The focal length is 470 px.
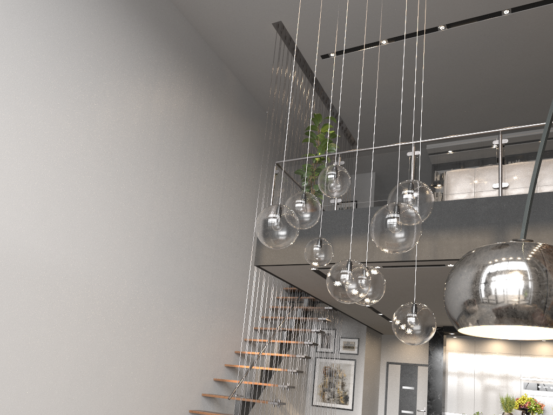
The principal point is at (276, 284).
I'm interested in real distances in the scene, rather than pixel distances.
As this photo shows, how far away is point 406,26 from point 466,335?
17.5 feet

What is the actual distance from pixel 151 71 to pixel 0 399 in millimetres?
4008

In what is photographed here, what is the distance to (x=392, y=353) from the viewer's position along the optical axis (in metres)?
10.3

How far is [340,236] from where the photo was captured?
5076 mm

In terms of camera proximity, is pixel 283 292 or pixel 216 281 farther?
pixel 283 292

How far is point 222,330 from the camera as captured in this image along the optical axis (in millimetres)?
7008

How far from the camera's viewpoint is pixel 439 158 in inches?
191

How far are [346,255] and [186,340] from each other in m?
2.53

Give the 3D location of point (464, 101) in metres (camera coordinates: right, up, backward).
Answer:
(2.96, 2.88, -7.44)

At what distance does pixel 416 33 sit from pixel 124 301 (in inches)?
198

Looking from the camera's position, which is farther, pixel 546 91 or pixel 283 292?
pixel 283 292

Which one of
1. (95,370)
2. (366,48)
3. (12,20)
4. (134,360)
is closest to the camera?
(12,20)

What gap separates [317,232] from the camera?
5215 millimetres

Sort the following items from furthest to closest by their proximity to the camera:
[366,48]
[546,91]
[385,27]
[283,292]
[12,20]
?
1. [283,292]
2. [546,91]
3. [366,48]
4. [385,27]
5. [12,20]

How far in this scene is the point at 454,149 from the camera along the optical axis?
4810 mm

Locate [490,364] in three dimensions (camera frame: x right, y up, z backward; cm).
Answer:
(381, -142, -842)

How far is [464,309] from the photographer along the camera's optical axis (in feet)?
3.58

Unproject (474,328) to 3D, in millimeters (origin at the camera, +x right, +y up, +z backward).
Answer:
(533, -118, -1272)

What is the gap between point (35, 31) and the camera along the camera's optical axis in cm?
433

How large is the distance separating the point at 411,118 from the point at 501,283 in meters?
7.77

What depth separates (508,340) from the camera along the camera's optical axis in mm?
8383

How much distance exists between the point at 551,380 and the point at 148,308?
6.72 m

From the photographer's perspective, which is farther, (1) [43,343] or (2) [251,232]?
(2) [251,232]
